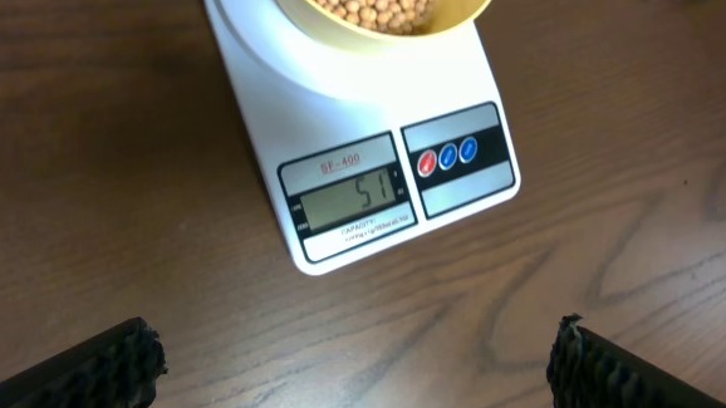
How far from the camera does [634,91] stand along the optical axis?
31.8cm

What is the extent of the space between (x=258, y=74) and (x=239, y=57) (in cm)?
1.3

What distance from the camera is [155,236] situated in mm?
207

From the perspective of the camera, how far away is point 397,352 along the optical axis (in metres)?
0.24

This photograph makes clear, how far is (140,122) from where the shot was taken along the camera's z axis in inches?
8.29

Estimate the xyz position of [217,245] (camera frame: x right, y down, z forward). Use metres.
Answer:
(-0.077, 0.022, 0.216)

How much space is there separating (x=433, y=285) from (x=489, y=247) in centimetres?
4.6

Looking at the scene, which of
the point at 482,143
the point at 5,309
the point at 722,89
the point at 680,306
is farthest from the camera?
the point at 722,89

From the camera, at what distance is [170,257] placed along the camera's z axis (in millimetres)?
208

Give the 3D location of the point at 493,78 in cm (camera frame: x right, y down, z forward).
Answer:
(8.9, -8.6, 27.9)

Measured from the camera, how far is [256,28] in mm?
196

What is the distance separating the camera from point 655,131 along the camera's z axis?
31.9 centimetres

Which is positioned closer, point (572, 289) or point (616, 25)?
point (572, 289)

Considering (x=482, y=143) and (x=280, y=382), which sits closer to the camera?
(x=280, y=382)

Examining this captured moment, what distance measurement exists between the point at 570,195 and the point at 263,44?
22.7 cm

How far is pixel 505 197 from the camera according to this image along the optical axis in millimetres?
254

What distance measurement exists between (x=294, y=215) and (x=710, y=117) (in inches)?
14.09
